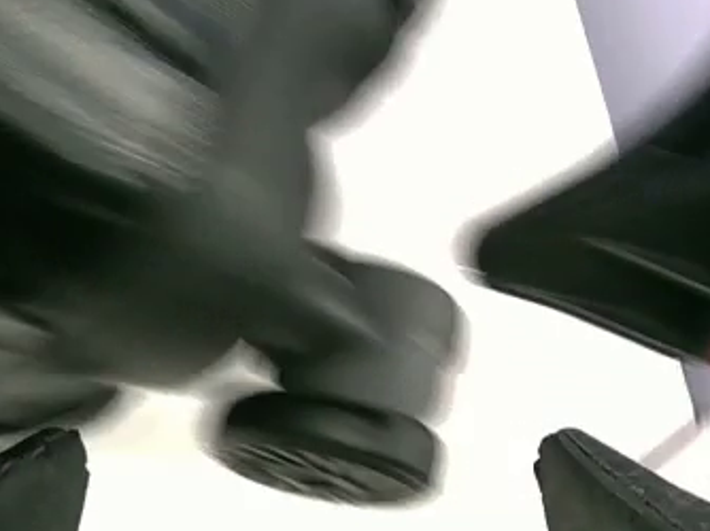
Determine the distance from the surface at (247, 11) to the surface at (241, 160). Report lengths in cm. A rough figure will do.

Looks like 3 centimetres.

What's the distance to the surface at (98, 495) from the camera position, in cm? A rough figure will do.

Maybe 32 centimetres.

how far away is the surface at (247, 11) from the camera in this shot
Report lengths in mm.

Close to 167 millimetres.

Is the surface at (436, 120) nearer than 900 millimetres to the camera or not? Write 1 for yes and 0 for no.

1

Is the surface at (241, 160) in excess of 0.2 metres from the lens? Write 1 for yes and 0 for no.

0

